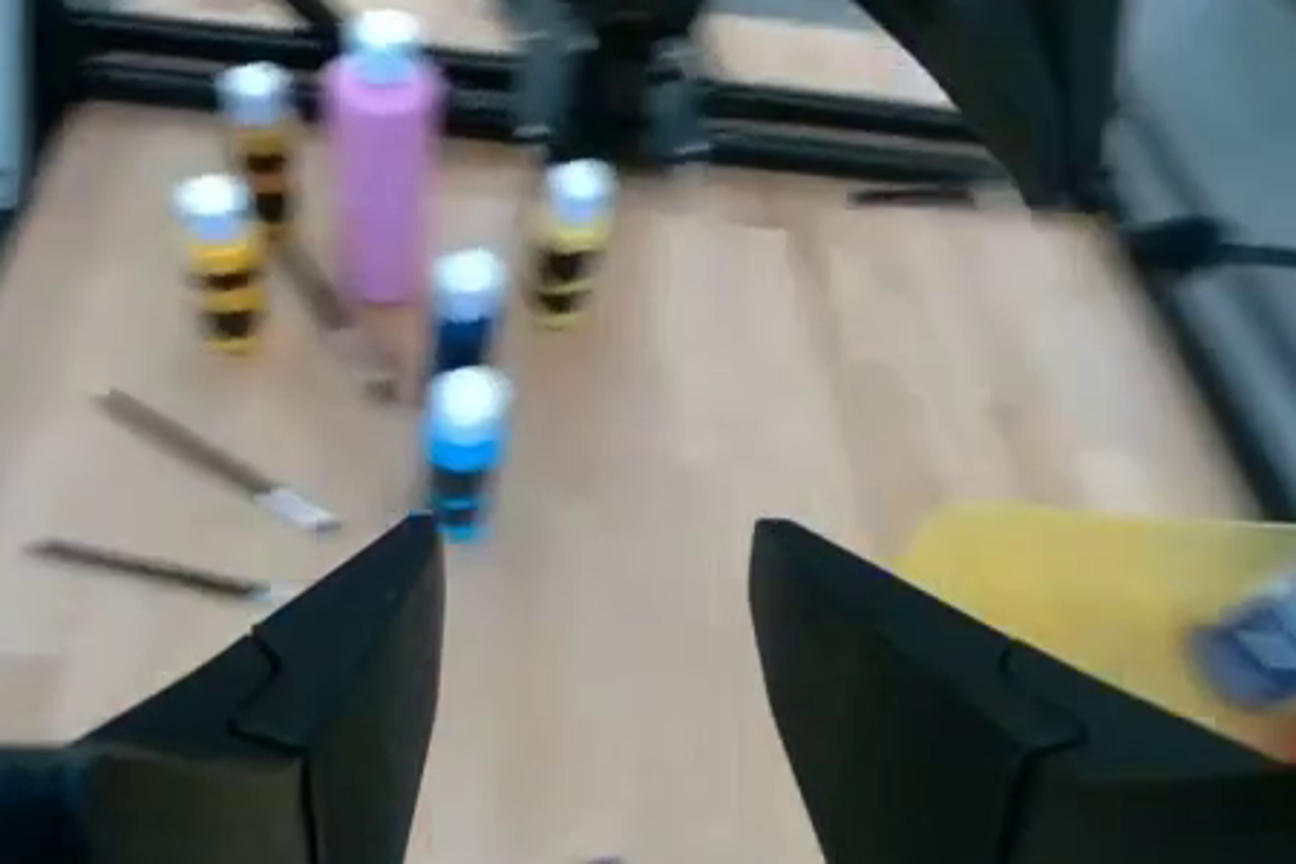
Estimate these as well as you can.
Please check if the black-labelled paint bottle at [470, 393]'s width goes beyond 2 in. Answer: no
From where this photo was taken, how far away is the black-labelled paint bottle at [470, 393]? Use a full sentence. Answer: The distance from the camera to the black-labelled paint bottle at [470, 393] comes out to 15 in.
